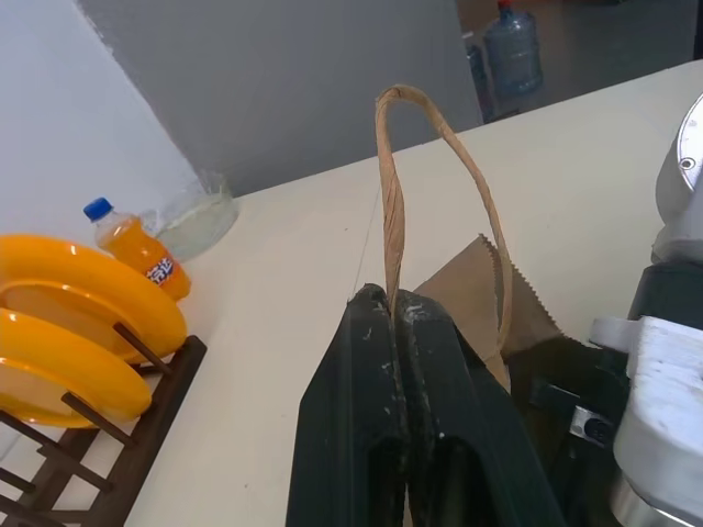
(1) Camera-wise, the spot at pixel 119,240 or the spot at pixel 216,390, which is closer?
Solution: the spot at pixel 216,390
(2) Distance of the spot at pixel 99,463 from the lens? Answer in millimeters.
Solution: 392 mm
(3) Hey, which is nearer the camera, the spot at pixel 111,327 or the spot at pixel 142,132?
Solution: the spot at pixel 111,327
